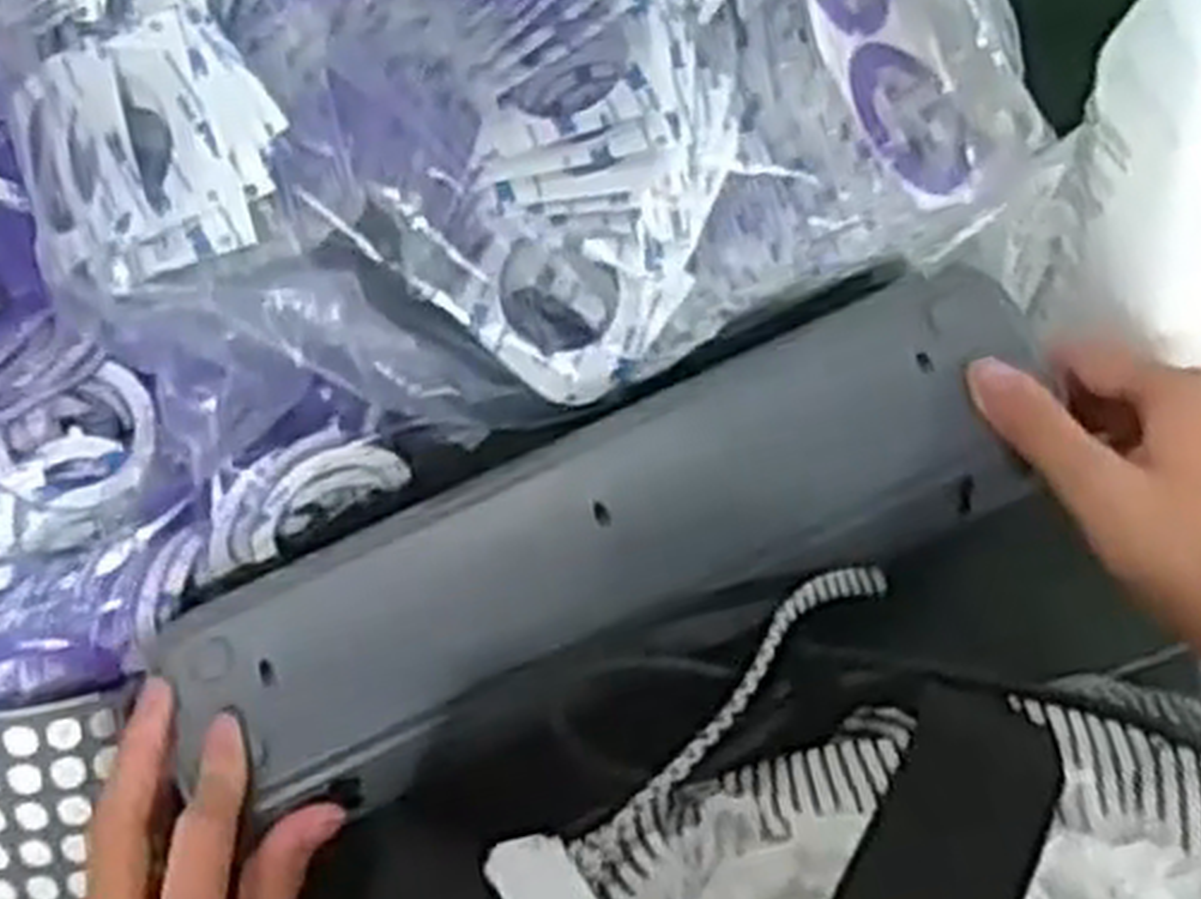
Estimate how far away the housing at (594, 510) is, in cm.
50.9
